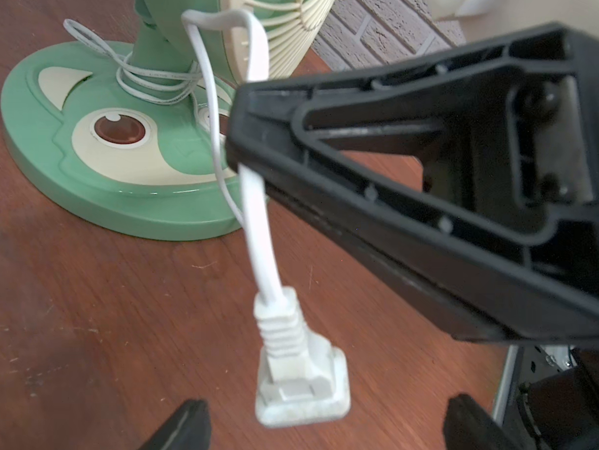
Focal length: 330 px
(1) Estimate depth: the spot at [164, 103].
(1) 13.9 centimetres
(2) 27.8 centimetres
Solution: 2
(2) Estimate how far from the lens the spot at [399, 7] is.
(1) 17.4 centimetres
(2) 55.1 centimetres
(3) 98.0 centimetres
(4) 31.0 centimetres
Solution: 2
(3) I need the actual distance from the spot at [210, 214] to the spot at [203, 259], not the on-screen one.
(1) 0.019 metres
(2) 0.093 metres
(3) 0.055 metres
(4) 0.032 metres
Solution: 4
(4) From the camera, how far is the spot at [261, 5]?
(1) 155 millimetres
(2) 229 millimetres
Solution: 1
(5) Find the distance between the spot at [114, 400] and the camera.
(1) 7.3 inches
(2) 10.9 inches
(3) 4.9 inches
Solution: 1
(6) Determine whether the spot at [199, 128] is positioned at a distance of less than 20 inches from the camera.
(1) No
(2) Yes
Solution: 2
